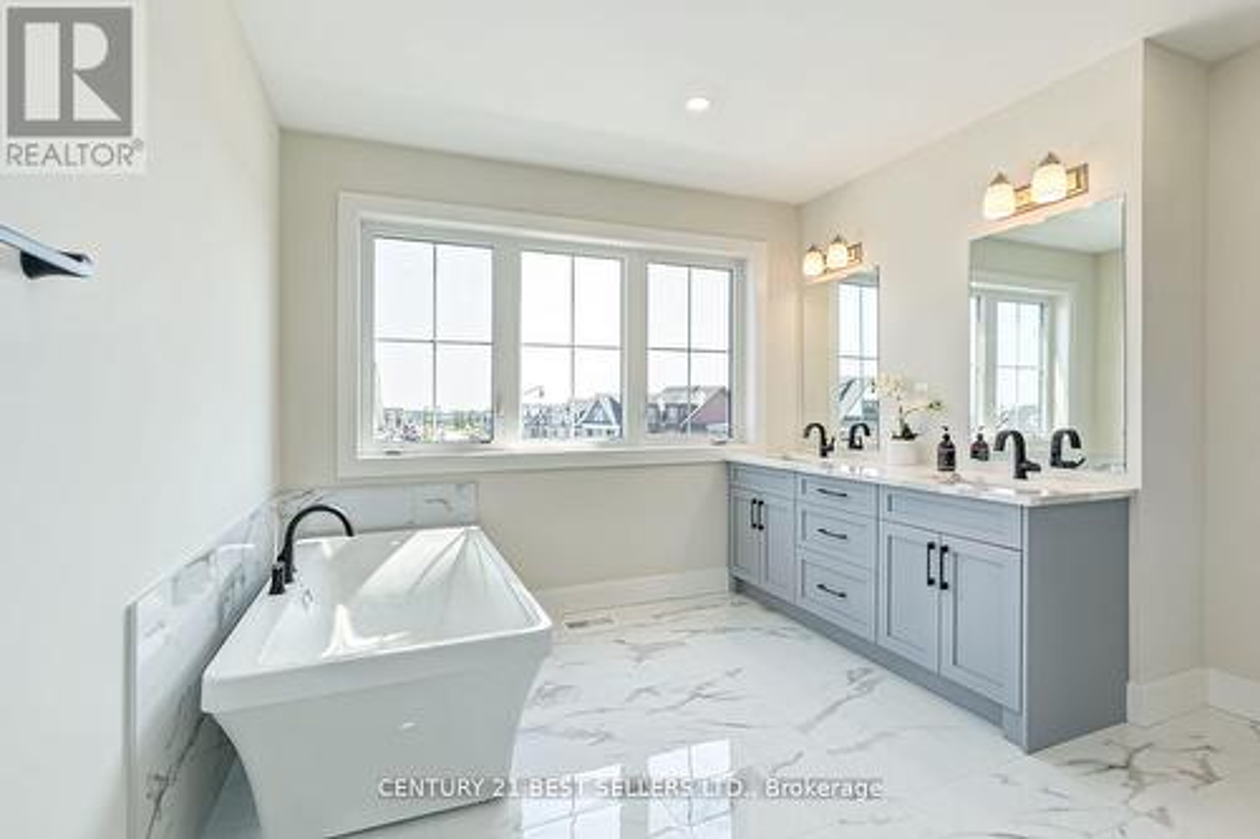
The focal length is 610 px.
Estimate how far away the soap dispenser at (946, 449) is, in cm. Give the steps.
Opposite edges: (946, 426), (946, 471)
True size ~ 21.8 cm
Size in pixels = 471 - 426 = 45 px
Depth = focal length * true size / size in pixels = 610 * 21.8 / 45 = 295.5 cm
